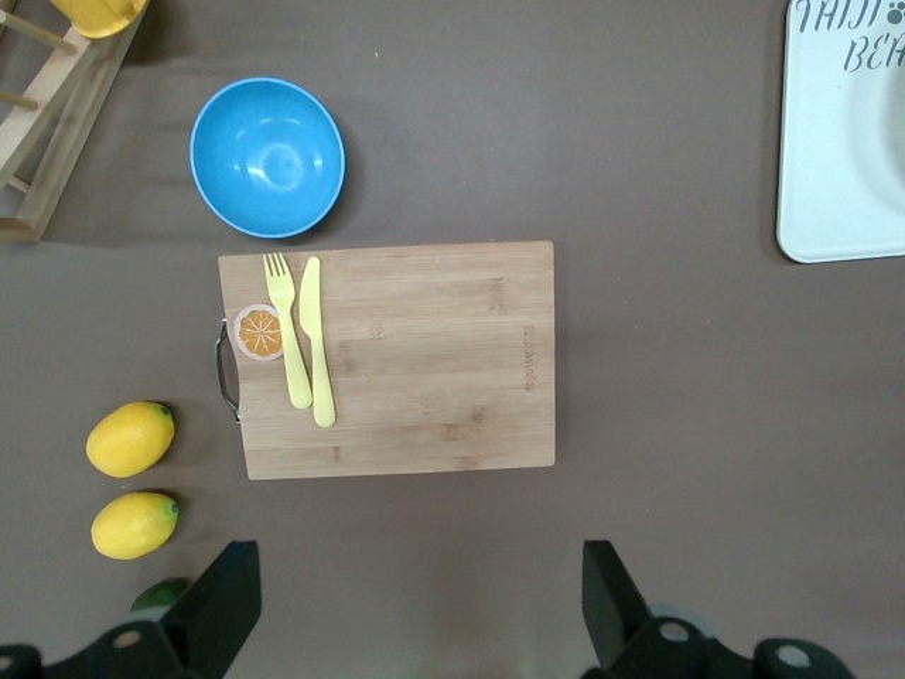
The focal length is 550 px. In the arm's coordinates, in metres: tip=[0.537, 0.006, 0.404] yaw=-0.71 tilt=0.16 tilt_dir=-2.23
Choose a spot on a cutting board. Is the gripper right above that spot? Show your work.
Cutting board: at (441, 335)
Where the gripper would land: (442, 311)
Error right in the picture ~ -0.001 m
Error up in the picture ~ -0.025 m
Picture right, in the arm's axes = (cos(yaw), sin(yaw)) = (cos(-0.71), sin(-0.71)) = (0.758, -0.652)
Picture up, in the arm's axes = (-sin(yaw), cos(yaw)) = (0.652, 0.758)
Move = error right * picture right + error up * picture up = -0.001 * (0.758, -0.652) + (-0.025) * (0.652, 0.758) = (-0.017, -0.018) m
Goal = tip + move = (0.537, 0.006) + (-0.017, -0.018) = (0.520, -0.012) m
Distance to move = sqrt((-0.017)**2 + (-0.018)**2) = 0.025 m
Lined up (within 0.02 m)? 0.025 >= 0.02, so no
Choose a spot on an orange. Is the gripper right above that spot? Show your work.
Orange: at (256, 328)
Where the gripper would land: (442, 311)
Error right in the picture ~ -0.185 m
Error up in the picture ~ -0.012 m
Picture right, in the arm's axes = (cos(yaw), sin(yaw)) = (cos(-0.71), sin(-0.71)) = (0.758, -0.652)
Picture up, in the arm's axes = (-sin(yaw), cos(yaw)) = (0.652, 0.758)
Move = error right * picture right + error up * picture up = -0.185 * (0.758, -0.652) + (-0.012) * (0.652, 0.758) = (-0.148, 0.112) m
Goal = tip + move = (0.537, 0.006) + (-0.148, 0.112) = (0.389, 0.118) m
Distance to move = sqrt((-0.148)**2 + 0.112**2) = 0.186 m
Lined up (within 0.02 m)? 0.186 >= 0.02, so no
